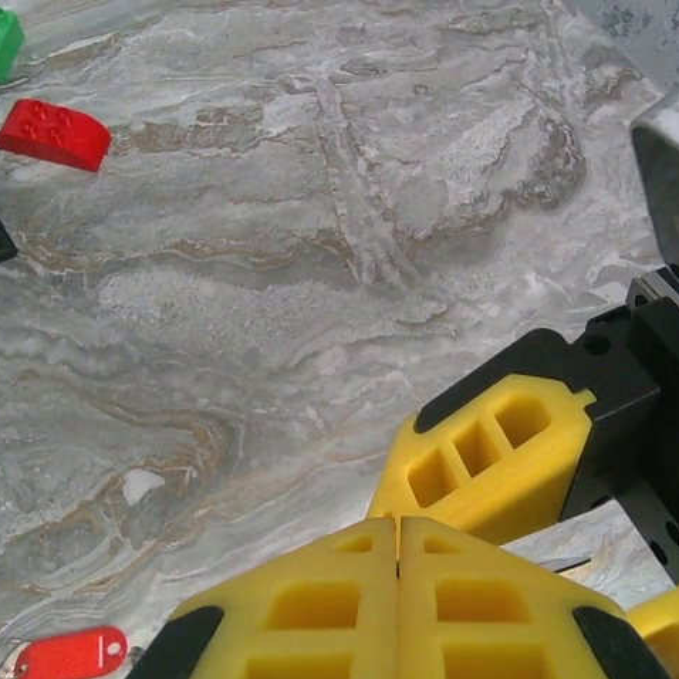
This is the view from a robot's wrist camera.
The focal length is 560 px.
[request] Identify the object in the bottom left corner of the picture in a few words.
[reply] A red key tag
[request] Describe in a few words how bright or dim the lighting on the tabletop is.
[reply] Fairly even, slightly dim light
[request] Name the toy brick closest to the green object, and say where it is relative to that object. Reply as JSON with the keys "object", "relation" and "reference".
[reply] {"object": "red toy brick", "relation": "below", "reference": "green object"}
[request] Exceeds 3 in in width: the red brick at (54, 132)?
[reply] no
